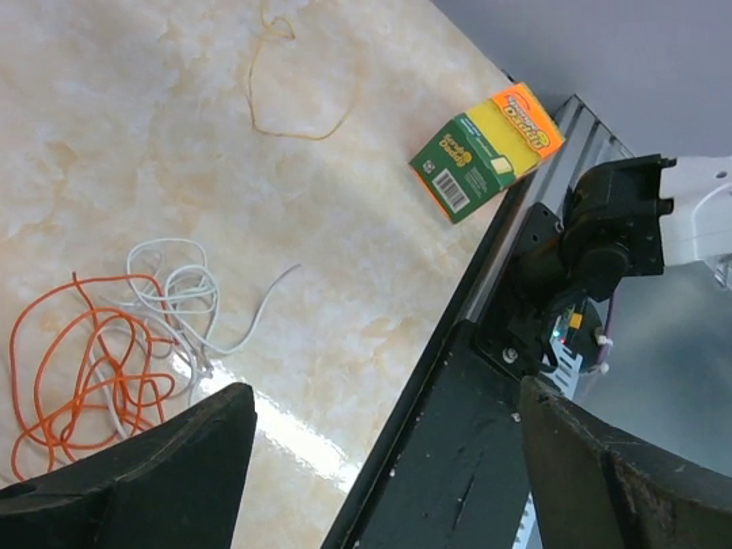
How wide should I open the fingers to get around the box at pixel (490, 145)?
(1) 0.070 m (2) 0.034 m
1
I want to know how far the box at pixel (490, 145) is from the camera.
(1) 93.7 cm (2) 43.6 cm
2
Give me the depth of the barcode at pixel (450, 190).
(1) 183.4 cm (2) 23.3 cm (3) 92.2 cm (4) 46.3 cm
4
